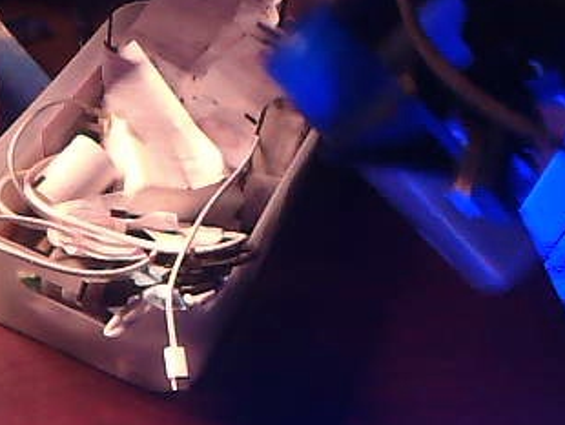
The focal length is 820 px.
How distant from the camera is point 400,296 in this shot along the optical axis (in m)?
0.550

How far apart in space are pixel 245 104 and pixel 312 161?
0.086 m

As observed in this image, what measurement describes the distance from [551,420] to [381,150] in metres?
0.261

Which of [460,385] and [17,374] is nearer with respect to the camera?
[17,374]

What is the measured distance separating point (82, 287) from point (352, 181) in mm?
251

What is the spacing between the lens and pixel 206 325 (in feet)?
1.433

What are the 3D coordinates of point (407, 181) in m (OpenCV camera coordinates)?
(0.051, -0.012, 0.344)

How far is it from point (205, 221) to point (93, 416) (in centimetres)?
12.6

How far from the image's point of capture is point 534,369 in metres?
0.533

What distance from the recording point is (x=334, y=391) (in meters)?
0.492

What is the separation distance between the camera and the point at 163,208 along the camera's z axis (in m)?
0.471

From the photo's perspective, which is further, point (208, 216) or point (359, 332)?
point (359, 332)

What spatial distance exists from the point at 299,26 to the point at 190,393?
0.226 meters

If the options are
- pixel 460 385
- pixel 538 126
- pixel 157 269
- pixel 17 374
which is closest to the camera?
pixel 538 126

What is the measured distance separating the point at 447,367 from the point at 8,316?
0.885ft

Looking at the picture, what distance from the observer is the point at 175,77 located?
1.793 feet

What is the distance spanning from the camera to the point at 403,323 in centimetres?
53.6

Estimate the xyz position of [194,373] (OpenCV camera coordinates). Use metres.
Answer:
(-0.051, 0.092, 0.468)

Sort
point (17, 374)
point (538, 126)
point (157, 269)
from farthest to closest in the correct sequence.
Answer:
point (17, 374)
point (157, 269)
point (538, 126)

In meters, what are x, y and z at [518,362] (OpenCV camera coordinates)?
(0.151, 0.096, 0.534)

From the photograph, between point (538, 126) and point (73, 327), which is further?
point (73, 327)

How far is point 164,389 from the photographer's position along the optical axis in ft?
1.521

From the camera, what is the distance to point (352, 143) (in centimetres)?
34.3
